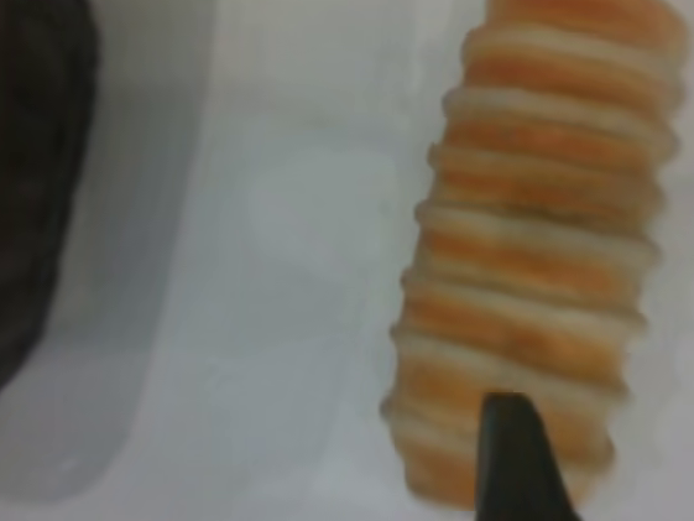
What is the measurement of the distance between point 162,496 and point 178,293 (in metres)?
0.065

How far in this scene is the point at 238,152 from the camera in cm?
24.6

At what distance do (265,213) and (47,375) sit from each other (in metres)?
0.091

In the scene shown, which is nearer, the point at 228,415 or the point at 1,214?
the point at 1,214

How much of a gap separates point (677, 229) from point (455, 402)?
0.293 ft

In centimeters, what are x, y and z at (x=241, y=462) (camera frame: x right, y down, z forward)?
(-3.3, 6.4, 23.9)

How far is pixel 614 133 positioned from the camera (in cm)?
18.6

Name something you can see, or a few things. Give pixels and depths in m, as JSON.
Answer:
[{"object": "bread", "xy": [541, 230], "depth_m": 0.185}]

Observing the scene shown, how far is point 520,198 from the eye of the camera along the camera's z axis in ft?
0.613

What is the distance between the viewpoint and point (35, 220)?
0.221 m

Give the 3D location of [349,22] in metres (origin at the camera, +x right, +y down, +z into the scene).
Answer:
(0.001, -0.076, 0.243)

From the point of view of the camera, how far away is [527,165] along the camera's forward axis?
187 millimetres

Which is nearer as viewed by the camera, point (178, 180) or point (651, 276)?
point (651, 276)

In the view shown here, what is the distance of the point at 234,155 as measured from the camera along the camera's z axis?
0.246 meters

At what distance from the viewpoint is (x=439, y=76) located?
9.31 inches

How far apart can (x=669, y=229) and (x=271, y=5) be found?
14.3 cm

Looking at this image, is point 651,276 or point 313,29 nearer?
point 651,276

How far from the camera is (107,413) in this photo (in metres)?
0.247
